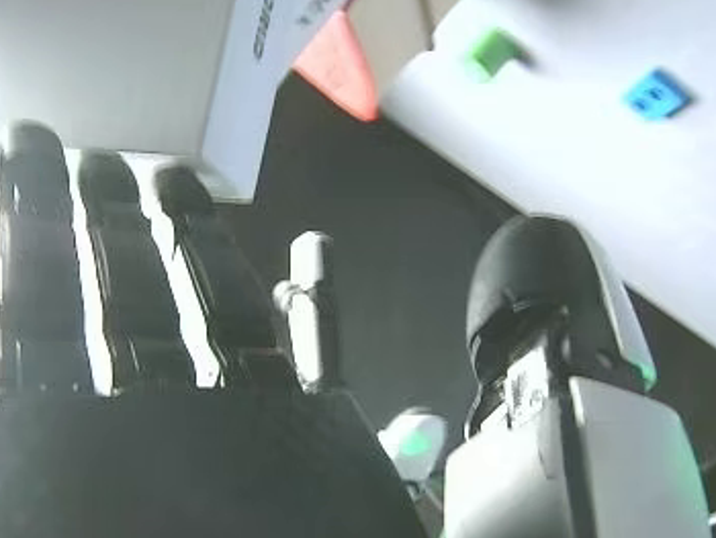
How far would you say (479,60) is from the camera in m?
0.48

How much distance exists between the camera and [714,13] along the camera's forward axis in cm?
33.5

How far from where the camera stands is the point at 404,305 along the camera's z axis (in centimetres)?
89.7

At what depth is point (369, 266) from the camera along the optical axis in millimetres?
886

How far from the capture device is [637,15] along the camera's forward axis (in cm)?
37.4

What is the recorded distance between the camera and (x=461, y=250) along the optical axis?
2.967 feet

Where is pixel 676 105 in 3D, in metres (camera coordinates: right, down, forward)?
(0.181, -0.093, 0.406)

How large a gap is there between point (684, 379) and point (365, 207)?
48.1 centimetres

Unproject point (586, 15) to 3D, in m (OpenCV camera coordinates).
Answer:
(0.128, -0.143, 0.402)

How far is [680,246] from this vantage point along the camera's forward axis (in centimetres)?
57.4

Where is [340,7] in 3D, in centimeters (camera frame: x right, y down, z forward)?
(-1.0, -13.1, 34.5)

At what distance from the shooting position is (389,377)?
2.931 feet

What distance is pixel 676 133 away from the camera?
442 mm
